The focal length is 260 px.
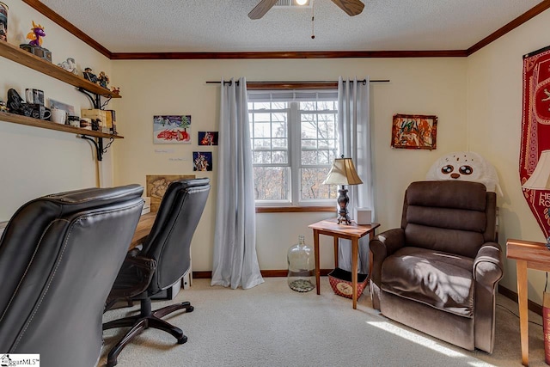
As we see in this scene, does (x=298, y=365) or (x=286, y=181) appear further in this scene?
(x=286, y=181)

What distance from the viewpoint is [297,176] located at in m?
2.92

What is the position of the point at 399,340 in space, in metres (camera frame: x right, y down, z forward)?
(0.85, 1.08, 1.81)

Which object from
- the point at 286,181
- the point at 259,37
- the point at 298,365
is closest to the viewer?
the point at 298,365

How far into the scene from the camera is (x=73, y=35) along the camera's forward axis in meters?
2.32

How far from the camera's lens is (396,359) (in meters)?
1.64

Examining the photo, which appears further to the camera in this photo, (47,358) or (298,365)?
(298,365)

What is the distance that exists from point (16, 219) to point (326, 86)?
272 cm

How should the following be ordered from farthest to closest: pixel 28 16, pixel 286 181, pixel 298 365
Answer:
pixel 286 181, pixel 28 16, pixel 298 365

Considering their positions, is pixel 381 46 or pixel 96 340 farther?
pixel 381 46

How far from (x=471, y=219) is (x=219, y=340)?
221 cm

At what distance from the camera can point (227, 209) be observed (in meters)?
2.77

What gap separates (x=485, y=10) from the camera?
83.4 inches

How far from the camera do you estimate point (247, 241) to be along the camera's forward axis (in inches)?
108

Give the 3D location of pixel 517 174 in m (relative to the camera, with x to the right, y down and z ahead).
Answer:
(2.14, -0.08, 2.31)

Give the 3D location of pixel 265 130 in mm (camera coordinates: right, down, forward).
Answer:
(-110, -594, 2926)

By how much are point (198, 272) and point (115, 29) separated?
249 cm

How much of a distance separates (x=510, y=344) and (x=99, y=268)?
2.46m

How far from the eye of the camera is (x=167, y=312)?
2041mm

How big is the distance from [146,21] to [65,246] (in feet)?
7.34

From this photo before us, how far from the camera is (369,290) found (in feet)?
8.28

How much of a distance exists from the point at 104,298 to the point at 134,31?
233cm

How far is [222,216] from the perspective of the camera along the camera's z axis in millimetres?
2746
